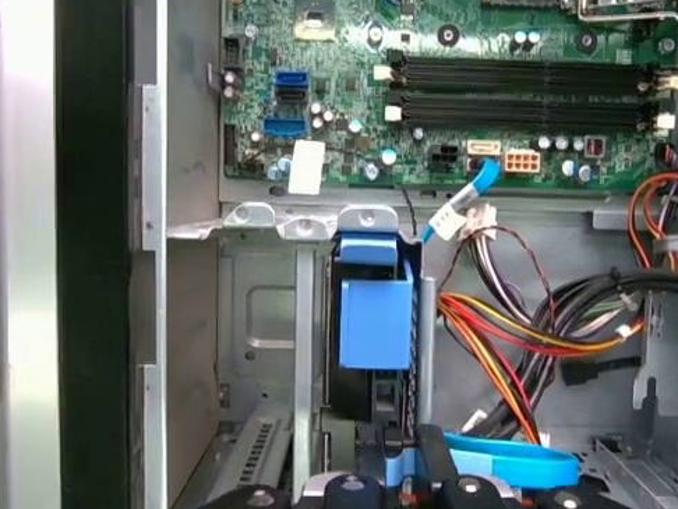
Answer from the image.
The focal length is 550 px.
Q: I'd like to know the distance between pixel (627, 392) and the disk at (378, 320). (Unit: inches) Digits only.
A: 9.1
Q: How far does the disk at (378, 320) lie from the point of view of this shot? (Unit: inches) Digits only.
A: 6.5
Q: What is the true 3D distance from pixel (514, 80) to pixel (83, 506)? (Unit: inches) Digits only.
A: 10.5
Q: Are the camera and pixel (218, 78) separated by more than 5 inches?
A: yes
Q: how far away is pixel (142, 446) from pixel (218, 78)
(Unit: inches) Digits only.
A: 7.8
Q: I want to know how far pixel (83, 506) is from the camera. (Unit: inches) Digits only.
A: 6.1
